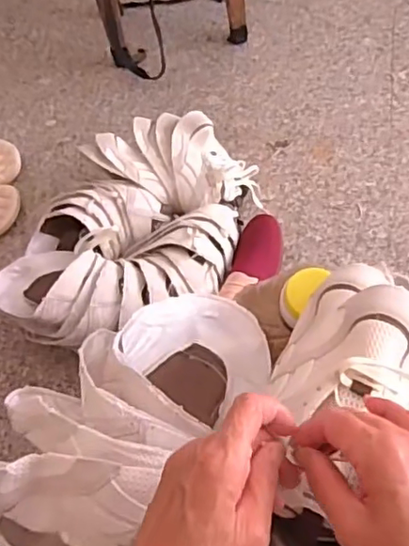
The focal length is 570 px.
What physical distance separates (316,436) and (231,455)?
2.46 inches

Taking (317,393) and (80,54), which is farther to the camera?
(80,54)

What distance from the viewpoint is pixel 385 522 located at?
29.7cm

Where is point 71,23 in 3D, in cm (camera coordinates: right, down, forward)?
(-31.8, -60.3, 136.3)

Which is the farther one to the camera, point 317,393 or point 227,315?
point 227,315

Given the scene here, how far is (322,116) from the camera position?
1.166m

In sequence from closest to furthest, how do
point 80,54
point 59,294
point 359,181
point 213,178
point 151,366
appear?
point 151,366
point 59,294
point 213,178
point 359,181
point 80,54

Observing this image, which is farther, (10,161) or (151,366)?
(10,161)

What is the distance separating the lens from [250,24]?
4.265ft

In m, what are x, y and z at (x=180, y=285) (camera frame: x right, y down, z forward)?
(-0.035, 0.018, 0.883)

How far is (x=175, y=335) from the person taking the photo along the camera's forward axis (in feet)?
1.876

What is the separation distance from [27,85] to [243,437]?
1158 mm

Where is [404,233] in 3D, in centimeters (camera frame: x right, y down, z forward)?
(36.3, -7.2, 101.2)

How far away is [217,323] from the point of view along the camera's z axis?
601 mm

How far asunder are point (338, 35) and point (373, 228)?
0.533 meters

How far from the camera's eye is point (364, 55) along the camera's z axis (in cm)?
124.0

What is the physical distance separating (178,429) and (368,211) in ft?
2.371

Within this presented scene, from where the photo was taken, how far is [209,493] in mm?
305

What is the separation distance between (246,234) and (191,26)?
646mm

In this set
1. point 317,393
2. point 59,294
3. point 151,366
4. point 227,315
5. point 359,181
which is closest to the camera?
point 317,393

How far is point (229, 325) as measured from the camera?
60.2 cm

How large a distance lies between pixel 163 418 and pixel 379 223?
2.334 feet

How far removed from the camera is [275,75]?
1234 mm
